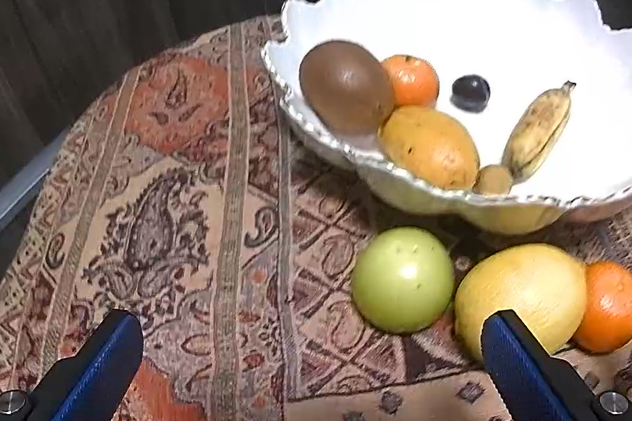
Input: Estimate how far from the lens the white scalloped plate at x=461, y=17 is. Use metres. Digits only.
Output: 0.336
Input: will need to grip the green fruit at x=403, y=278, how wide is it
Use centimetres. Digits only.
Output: 4.6
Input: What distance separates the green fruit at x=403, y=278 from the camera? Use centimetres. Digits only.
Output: 17.7
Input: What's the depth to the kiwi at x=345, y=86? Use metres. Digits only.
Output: 0.237
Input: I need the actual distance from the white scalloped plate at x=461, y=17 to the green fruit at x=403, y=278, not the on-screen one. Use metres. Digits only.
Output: 0.264
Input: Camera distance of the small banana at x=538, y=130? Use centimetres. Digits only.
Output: 23.6
